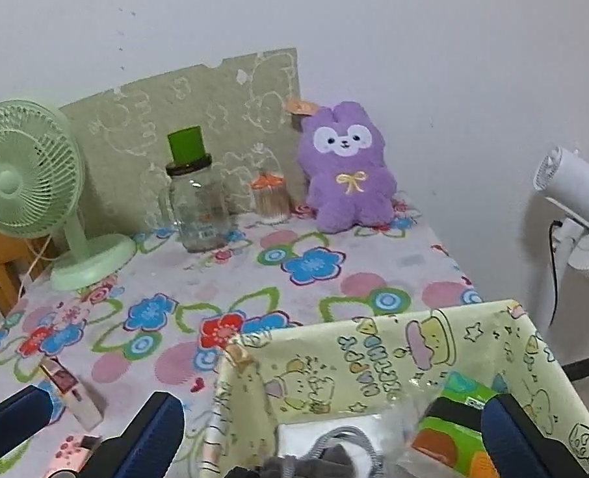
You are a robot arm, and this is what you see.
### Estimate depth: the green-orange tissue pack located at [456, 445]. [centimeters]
The camera is 17.5 cm from the green-orange tissue pack located at [456, 445].

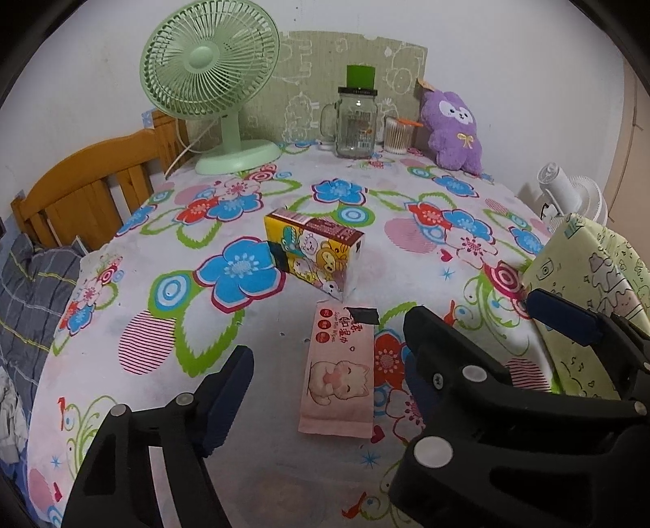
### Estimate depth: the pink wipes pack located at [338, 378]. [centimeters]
The camera is 13.4 cm from the pink wipes pack located at [338, 378].

